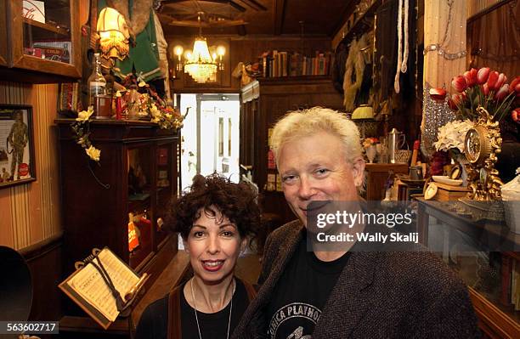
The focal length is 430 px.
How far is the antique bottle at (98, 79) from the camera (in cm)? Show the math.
Opposite edges: (97, 53), (92, 106)
True span: about 29.5 cm
Span in the image = sqrt((97 - 92)^2 + (106 - 53)^2) = 53 px
Depth = focal length * true span / span in the image = 430 * 29.5 / 53 = 239.3 cm
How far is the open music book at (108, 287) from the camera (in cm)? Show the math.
Opposite edges: (145, 273), (100, 326)
True span: about 23.9 cm
Span in the image = sqrt((145 - 100)^2 + (326 - 273)^2) = 70 px
Depth = focal length * true span / span in the image = 430 * 23.9 / 70 = 146.8 cm
